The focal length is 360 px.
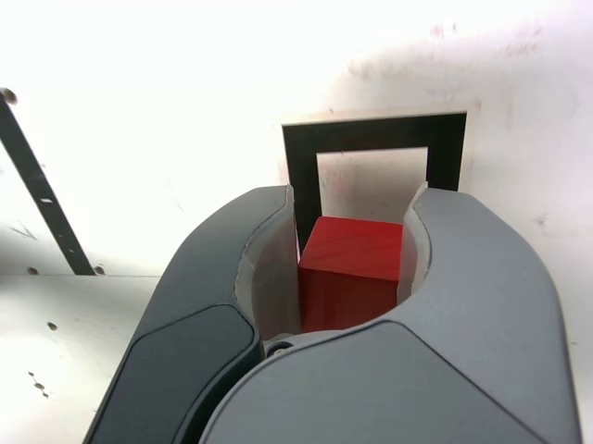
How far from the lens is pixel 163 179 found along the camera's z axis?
234mm

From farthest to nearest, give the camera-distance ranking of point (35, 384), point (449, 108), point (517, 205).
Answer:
point (35, 384) > point (517, 205) > point (449, 108)

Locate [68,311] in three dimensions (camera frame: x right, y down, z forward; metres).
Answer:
(-0.201, 0.079, 0.319)

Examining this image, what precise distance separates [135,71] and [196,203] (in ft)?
0.280

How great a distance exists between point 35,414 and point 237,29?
1.640ft

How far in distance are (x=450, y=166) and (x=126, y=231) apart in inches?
8.67

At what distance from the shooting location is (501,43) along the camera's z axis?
16.7cm

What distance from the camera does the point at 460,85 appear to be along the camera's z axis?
17.9 cm

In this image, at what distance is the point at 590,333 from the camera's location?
24.4 centimetres

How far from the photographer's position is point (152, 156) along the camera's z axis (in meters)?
0.226

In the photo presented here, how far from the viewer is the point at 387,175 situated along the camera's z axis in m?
0.209

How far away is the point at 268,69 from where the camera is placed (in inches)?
7.45

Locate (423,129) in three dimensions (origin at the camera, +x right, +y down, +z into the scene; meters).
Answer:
(0.070, -0.050, 0.193)

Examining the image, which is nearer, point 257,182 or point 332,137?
point 332,137

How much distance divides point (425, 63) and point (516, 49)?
4.1 cm

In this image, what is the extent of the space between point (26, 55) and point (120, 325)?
0.217m

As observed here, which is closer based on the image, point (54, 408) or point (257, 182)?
point (257, 182)

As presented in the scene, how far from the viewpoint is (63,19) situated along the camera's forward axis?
192mm

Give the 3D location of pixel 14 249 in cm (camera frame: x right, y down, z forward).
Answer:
(-22.5, 2.2, 28.8)

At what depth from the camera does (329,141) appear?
204 mm

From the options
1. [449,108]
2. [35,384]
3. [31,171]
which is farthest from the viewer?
[35,384]

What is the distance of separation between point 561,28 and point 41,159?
30.3cm
